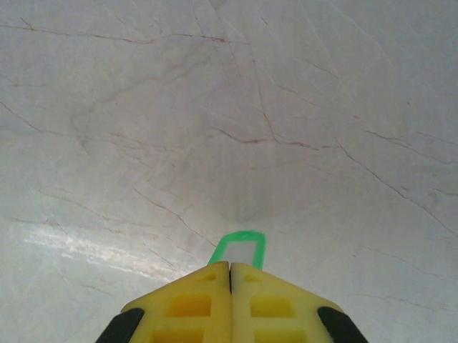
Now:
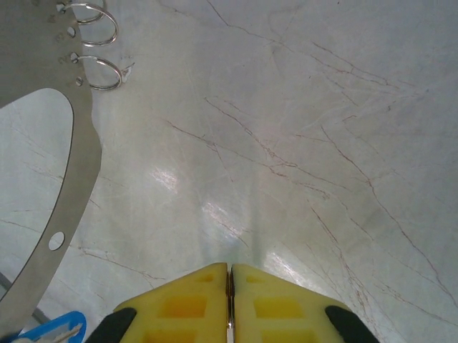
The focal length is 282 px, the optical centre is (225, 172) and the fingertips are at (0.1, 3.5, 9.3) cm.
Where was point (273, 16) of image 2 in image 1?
[74, 119]
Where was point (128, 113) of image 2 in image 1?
out of view
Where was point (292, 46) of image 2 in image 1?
[95, 137]
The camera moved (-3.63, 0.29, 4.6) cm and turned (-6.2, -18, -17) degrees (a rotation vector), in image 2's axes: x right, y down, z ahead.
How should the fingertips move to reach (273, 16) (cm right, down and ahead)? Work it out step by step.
In image 1: (74, 119)
Lens distortion: small
Corrected for the turn = (74, 119) rotated by (6.2, 18, 17) degrees = (195, 67)
Disparity in x = 195 − 273 = -78 px
Pixels from centre = 195 − 225 = -30 px
Depth = (focal length × move right − pixels from centre × move ahead) / disparity = (282 × (-3.63) − (-30) × 4.6) / (-78) = (-1023.66 − (-138)) / (-78) = -885.66 / (-78) = 11.4 cm
Right of the camera = (x − centre x) × depth / focal length = (273 − 225) × 11.4 / 282 = 1.9 cm
Down from the camera = (y − centre y) × depth / focal length = (16 − 172) × 11.4 / 282 = -6.3 cm
From the fingertips = (right, down, depth) − fingertips = (1.9, -6.3, 11.4) − (0.1, 3.5, 9.3) = (1.8, -9.8, 2.1) cm
If I closed now, would that point be between the fingertips? no
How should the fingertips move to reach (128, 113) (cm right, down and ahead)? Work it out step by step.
In image 1: out of view, so can't triangulate
Depth by eye ≈ 13.8 cm
Right of the camera = (x − centre x) × depth / focal length = (128 − 225) × 13.8 / 282 = -4.7 cm
Down from the camera = (y − centre y) × depth / focal length = (113 − 172) × 13.8 / 282 = -2.9 cm
From the fingertips = (right, down, depth) − fingertips = (-4.7, -2.9, 13.8) − (0.1, 3.5, 9.3) = (-4.8, -6.4, 4.5) cm
If I closed now, would that point be between the fingertips? no
